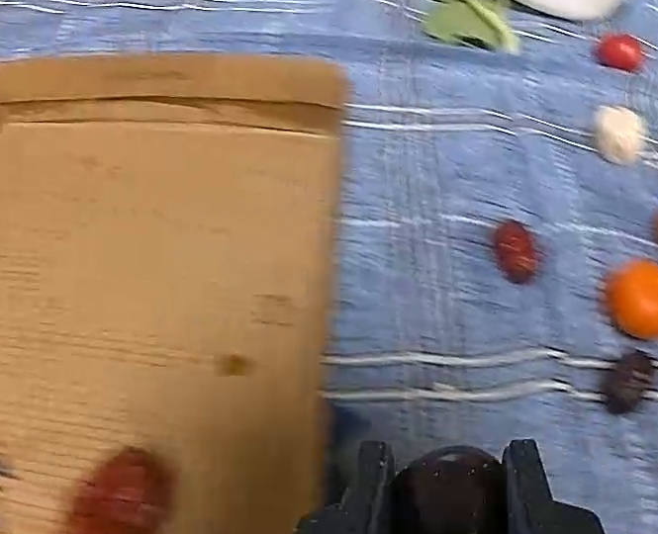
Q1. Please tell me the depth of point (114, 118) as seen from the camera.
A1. 11.9 inches

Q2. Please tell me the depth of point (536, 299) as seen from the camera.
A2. 9.4 inches

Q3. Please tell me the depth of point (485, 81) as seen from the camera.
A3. 13.4 inches

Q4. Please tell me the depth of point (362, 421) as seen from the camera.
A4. 8.0 inches

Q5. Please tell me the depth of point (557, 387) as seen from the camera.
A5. 8.3 inches

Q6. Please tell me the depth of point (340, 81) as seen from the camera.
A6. 10.9 inches

